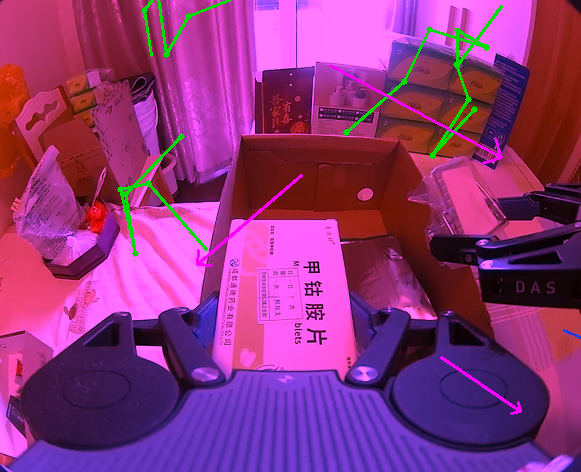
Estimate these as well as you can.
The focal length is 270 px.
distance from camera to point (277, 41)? ~1.261 metres
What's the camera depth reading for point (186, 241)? ~0.716 metres
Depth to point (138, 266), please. ~0.659 metres
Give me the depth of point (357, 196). ~0.386 metres
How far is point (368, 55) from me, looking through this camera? ~0.445 metres
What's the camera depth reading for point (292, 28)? ~1.197 metres
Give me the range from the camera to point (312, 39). ~1.251 metres
